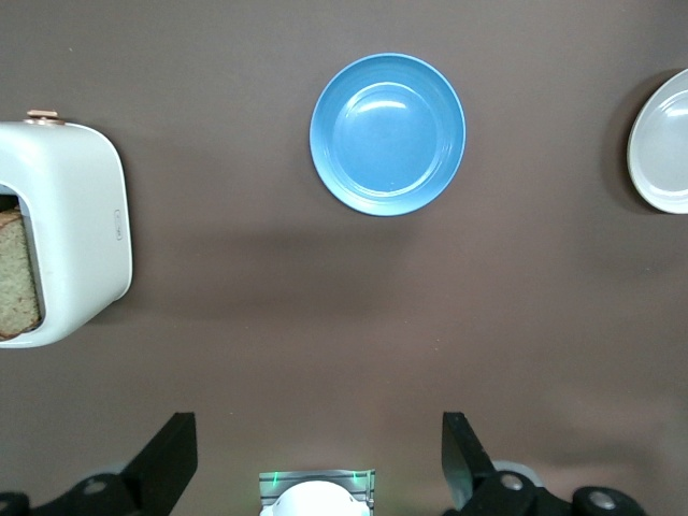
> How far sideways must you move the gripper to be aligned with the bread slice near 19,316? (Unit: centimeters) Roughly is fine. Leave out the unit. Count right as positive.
-30
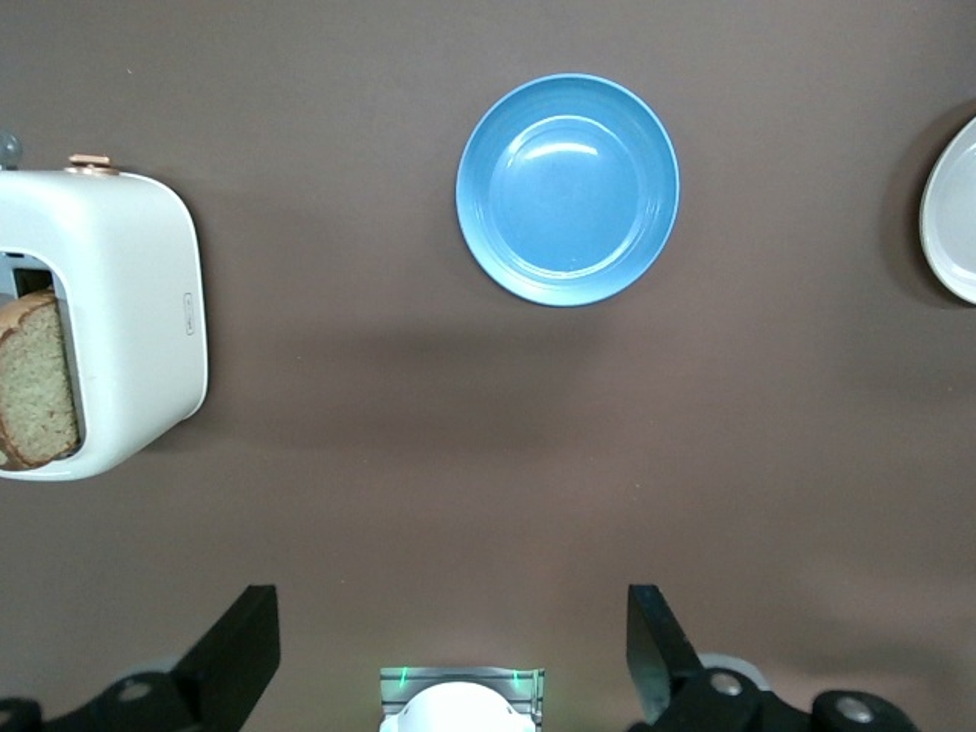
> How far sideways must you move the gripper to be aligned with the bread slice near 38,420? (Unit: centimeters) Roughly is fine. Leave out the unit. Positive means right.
-29
